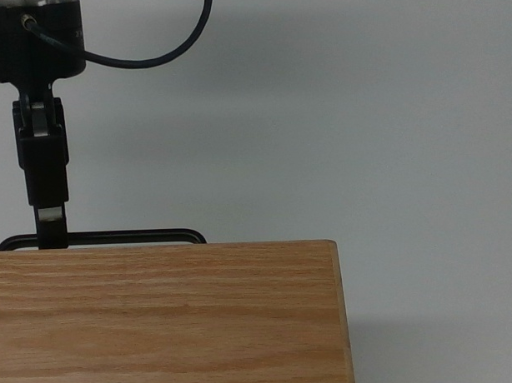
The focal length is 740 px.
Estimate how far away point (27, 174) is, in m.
0.491
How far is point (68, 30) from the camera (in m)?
0.500
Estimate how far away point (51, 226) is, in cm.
53.1
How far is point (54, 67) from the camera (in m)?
0.498
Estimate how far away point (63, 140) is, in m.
0.524
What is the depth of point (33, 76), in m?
0.493
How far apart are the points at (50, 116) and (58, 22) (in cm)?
6.3
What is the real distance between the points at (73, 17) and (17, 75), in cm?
5.5
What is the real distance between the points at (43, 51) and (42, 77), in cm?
1.8
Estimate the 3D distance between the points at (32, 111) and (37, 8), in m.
0.090
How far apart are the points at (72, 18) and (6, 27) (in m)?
0.046
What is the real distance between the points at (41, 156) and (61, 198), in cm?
3.7
